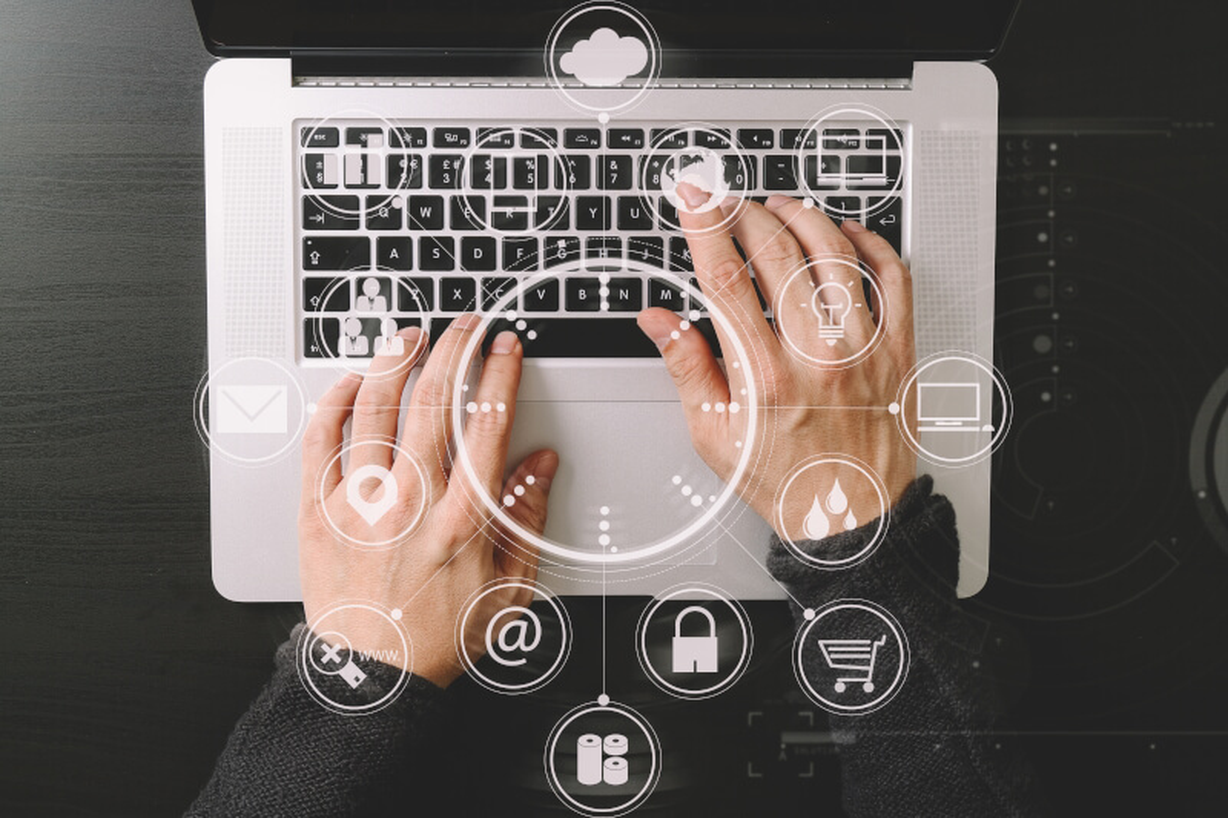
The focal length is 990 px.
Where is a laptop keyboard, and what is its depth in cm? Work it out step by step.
Position in the image: (539, 221)
Edge pixels: (300, 253), (898, 175)
Span in the image = sqrt((898 - 300)^2 + (253 - 175)^2) = 603 px
Real span: about 27.3 cm
Distance from the camera = focal length * real span / span in the image = 990 * 27.3 / 603 = 44.8 cm
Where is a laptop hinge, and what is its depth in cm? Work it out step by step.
Position in the image: (530, 71)
Edge pixels: (290, 71), (912, 71)
Span in the image = 912 - 290 = 622 px
Real span: about 28.1 cm
Distance from the camera = focal length * real span / span in the image = 990 * 28.1 / 622 = 44.7 cm
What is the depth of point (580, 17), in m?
0.447
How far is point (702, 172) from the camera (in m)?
0.448
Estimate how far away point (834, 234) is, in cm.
44.5
